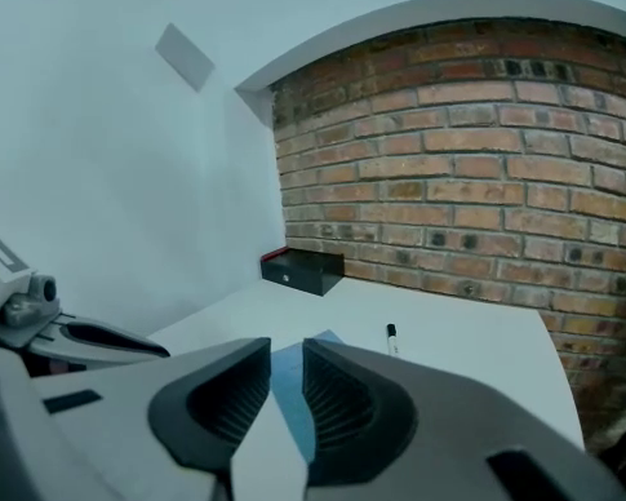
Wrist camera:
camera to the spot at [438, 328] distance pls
36.5 centimetres

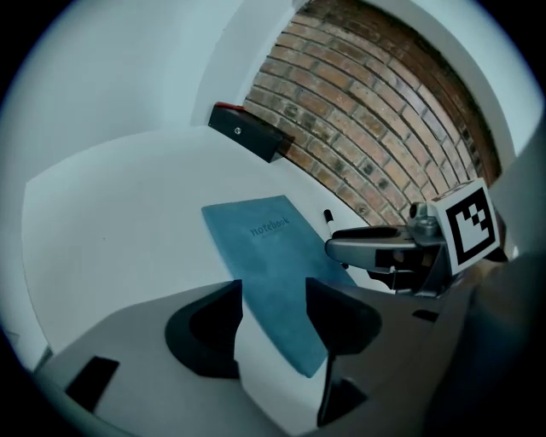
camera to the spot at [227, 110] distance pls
29.3 centimetres

